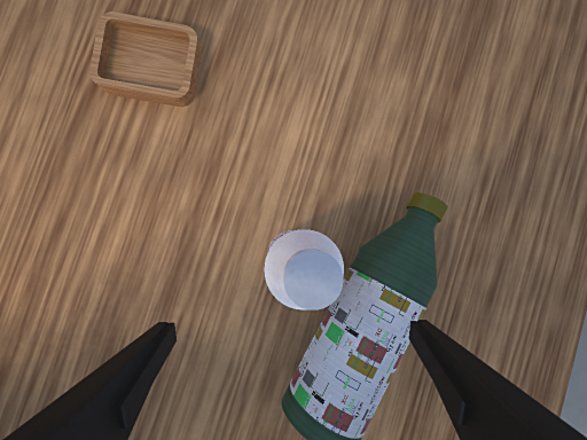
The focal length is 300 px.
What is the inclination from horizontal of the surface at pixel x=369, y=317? 24°
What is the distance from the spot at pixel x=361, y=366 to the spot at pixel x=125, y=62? 325 millimeters
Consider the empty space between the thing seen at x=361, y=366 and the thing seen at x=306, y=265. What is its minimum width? 18 millimeters
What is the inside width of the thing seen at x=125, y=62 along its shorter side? 54 millimeters
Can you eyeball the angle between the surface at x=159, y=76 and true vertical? 90°
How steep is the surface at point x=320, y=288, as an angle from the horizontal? 0°
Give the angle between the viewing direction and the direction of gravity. 5°
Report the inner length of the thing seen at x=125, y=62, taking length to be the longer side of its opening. 72 millimeters
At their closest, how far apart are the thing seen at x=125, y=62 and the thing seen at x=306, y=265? 148 millimeters
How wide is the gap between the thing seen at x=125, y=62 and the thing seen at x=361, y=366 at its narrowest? 203 millimeters
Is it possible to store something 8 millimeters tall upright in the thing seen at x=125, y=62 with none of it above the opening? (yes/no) yes
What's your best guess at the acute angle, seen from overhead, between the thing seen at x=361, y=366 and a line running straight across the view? 62°
